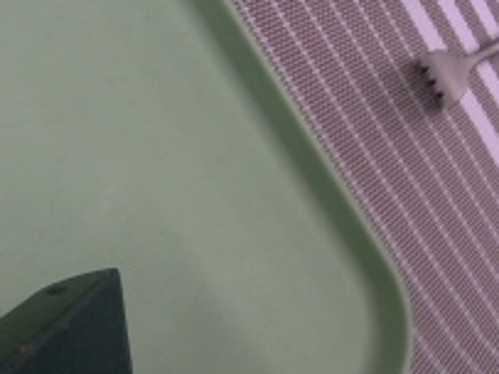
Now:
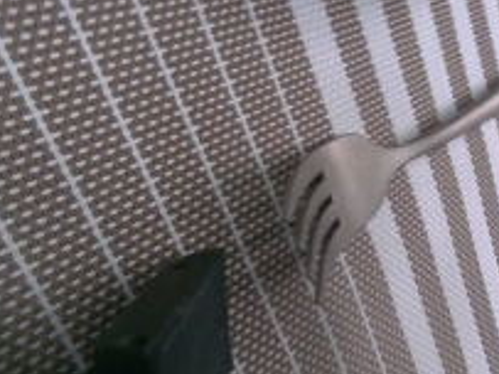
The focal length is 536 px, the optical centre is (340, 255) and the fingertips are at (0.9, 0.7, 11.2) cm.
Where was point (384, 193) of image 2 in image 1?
[467, 84]
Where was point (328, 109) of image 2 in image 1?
[424, 37]
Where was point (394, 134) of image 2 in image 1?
[465, 50]
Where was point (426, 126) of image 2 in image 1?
[484, 45]
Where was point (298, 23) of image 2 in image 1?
out of view
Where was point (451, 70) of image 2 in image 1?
[494, 12]
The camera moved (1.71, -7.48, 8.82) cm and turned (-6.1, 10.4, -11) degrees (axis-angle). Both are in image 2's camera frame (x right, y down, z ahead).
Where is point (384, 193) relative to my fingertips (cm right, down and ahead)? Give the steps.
In image 1: (467, 84)
Lens distortion: small
Corrected for the turn = (467, 84) rotated by (6.1, -10.4, 11) degrees = (406, 44)
Shift in y = 44 - 193 = -149 px
Pixels from centre = 44 - 255 = -211 px
Depth = (focal length · move down - pixels from centre · move ahead) / shift = (536 · (-7.48) - (-211) · 8.82) / (-149) = (-4009.28 - (-1861.02)) / (-149) = -2148.26 / (-149) = 14.4 cm
Right of the camera = (x - centre x) · depth / focal length = (384 - 340) · 14.4 / 536 = 1.2 cm
Down from the camera = (y - centre y) · depth / focal length = (193 - 255) · 14.4 / 536 = -1.7 cm
From the fingertips = (right, down, depth) - fingertips = (1.2, -1.7, 14.4) - (0.9, 0.7, 11.2) = (0.3, -2.4, 3.2) cm
Between the fingers? no
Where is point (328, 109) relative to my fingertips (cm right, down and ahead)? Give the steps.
In image 1: (424, 37)
Lens distortion: small
Corrected for the turn = (424, 37) rotated by (6.1, -10.4, 11) degrees = (375, -16)
Shift in y = -16 - 109 = -125 px
Pixels from centre = -16 - 255 = -271 px
Depth = (focal length · move down - pixels from centre · move ahead) / shift = (536 · (-7.48) - (-271) · 8.82) / (-125) = (-4009.28 - (-2390.22)) / (-125) = -1619.06 / (-125) = 13.0 cm
Right of the camera = (x - centre x) · depth / focal length = (328 - 340) · 13.0 / 536 = -0.3 cm
Down from the camera = (y - centre y) · depth / focal length = (109 - 255) · 13.0 / 536 = -3.5 cm
From the fingertips = (right, down, depth) - fingertips = (-0.3, -3.5, 13.0) - (0.9, 0.7, 11.2) = (-1.2, -4.2, 1.8) cm
Between the fingers? no
